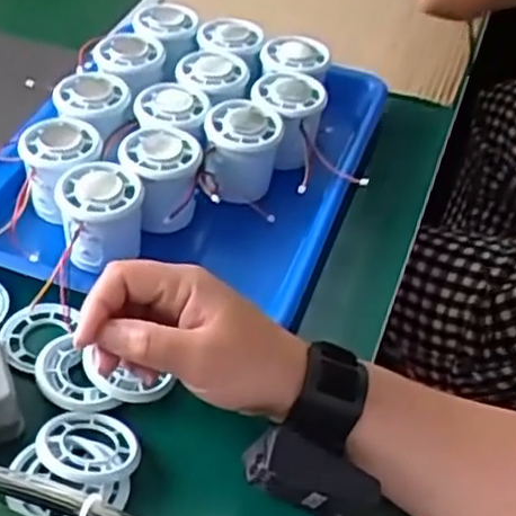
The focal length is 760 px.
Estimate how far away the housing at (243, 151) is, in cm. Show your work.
Edges: (243, 99), (243, 204)
Physical span ~ 7.7 cm
Span in pixels = 204 - 99 = 105 px
Distance from the camera = focal length * physical span / span in pixels = 760 * 7.7 / 105 = 55.7 cm
